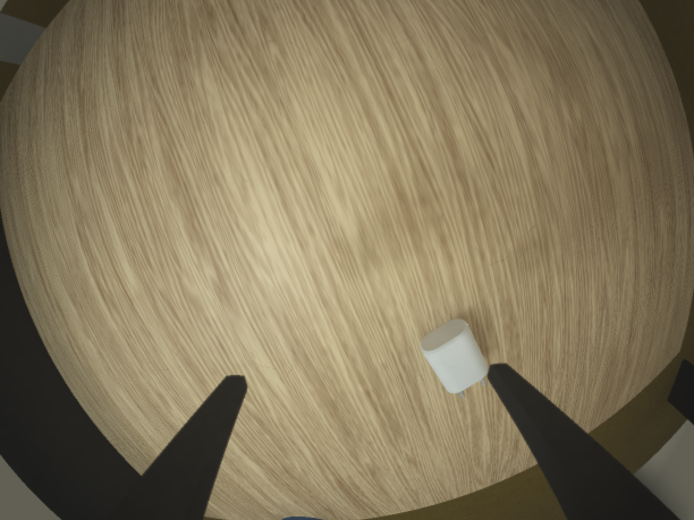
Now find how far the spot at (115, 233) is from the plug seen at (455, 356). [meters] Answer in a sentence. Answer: The plug seen at (455, 356) and the spot at (115, 233) are 0.272 meters apart.
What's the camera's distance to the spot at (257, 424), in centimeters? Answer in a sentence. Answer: From the viewpoint of this photo, the spot at (257, 424) is 20.9 centimeters away.
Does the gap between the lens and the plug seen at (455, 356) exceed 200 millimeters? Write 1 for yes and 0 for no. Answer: 0
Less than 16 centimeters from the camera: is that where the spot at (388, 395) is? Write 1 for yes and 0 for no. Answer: 0
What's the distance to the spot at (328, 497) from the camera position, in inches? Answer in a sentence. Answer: The spot at (328, 497) has a depth from the camera of 9.5 inches.
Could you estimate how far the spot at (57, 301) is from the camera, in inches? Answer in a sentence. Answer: The z-distance from the camera to the spot at (57, 301) is 7.5 inches.
